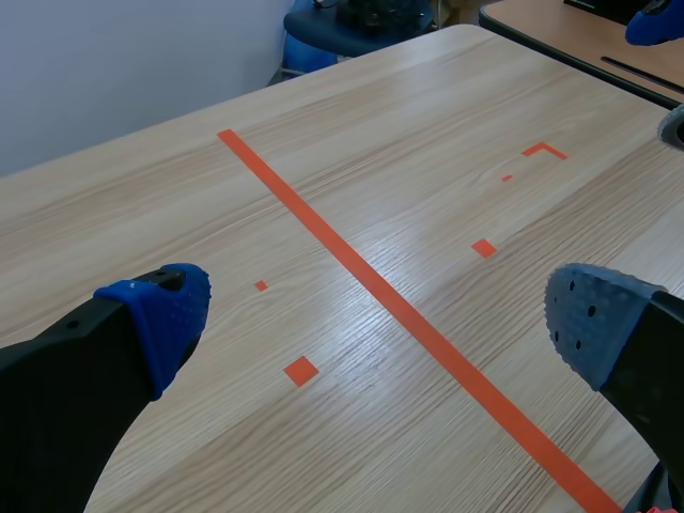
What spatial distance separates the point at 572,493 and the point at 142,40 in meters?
1.23

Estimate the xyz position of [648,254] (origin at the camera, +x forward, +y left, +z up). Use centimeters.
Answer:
(41.3, -30.1, 1.0)

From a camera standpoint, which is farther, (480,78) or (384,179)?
(480,78)

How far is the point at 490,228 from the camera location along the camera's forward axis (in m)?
0.43

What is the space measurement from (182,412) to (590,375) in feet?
0.93

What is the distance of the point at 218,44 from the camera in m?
1.35

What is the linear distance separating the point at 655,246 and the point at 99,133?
3.589 ft

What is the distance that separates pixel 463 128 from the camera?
0.54 meters

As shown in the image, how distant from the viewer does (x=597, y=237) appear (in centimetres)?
42.6

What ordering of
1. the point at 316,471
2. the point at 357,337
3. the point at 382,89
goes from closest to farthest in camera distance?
the point at 316,471 → the point at 357,337 → the point at 382,89

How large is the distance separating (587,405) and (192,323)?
0.32 m

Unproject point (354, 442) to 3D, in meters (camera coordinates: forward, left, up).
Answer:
(0.293, -0.006, -0.124)

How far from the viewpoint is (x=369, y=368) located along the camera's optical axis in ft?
1.08

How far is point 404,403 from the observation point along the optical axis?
0.31 meters

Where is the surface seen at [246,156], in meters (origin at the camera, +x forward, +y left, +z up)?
(0.491, 0.116, 0.127)

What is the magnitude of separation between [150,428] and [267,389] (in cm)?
8.5

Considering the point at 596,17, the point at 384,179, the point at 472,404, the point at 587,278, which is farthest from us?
the point at 596,17

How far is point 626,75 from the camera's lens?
0.65 meters

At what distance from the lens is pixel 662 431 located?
0.08 m

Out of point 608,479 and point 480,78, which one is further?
point 480,78

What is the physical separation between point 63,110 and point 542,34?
95.7 cm

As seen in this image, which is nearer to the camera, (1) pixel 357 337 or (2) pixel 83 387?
(2) pixel 83 387

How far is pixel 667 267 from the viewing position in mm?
404
